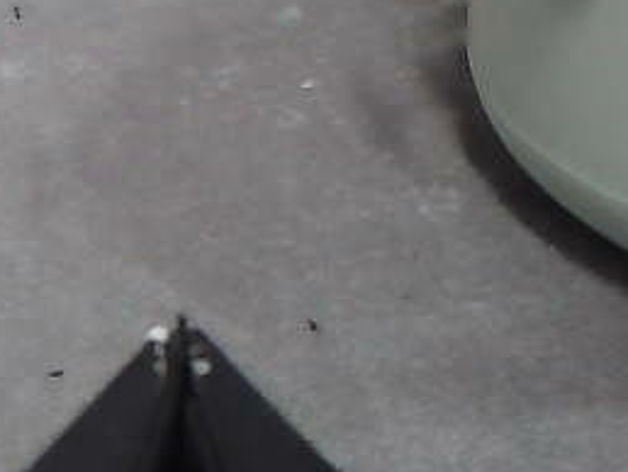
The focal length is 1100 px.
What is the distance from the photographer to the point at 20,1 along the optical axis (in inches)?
19.83

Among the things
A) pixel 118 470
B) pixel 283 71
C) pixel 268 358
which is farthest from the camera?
pixel 283 71

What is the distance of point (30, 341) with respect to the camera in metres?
0.315

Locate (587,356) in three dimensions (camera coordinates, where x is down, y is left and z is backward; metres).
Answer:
(0.030, -0.069, -0.298)

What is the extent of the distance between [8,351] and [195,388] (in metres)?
0.213

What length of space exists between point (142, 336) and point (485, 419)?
9.6cm

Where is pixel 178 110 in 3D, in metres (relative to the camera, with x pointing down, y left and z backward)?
(-0.047, 0.051, -0.414)

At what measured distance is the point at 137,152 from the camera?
39.2cm

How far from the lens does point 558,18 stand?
11.15 inches

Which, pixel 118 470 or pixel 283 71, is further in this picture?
pixel 283 71

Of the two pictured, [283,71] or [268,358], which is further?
[283,71]

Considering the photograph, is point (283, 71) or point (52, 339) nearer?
point (52, 339)

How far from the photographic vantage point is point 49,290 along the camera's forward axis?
1.092ft

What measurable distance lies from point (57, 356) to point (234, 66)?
0.168 m

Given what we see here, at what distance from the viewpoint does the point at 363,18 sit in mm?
460

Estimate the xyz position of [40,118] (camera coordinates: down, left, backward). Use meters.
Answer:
(-0.045, 0.105, -0.416)

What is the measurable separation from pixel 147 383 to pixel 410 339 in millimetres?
198

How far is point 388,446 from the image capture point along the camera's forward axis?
0.278m

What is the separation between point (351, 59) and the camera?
17.09 inches

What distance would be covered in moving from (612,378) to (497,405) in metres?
0.030

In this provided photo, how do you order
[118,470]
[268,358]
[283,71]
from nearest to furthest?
[118,470] → [268,358] → [283,71]

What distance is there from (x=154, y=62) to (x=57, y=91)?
1.67 inches

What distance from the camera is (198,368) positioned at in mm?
119
